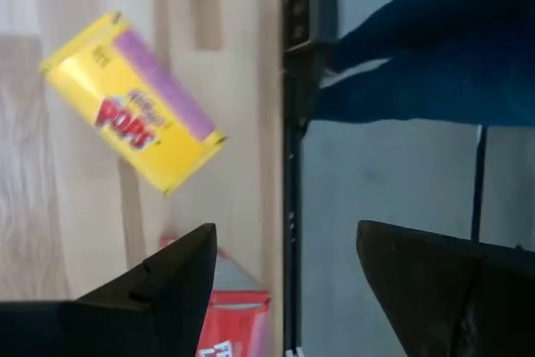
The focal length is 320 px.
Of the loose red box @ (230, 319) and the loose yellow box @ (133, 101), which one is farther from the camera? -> The loose red box is deeper.
